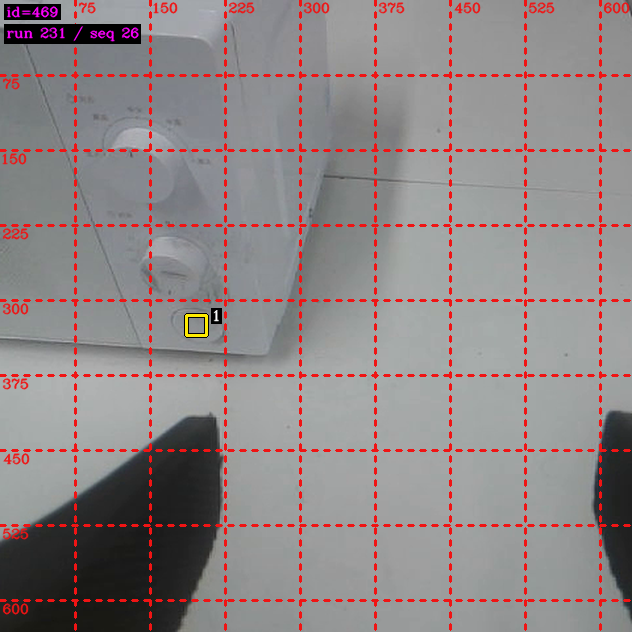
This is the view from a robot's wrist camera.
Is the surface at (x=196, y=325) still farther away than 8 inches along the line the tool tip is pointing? Yes
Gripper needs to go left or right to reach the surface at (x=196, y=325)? Left
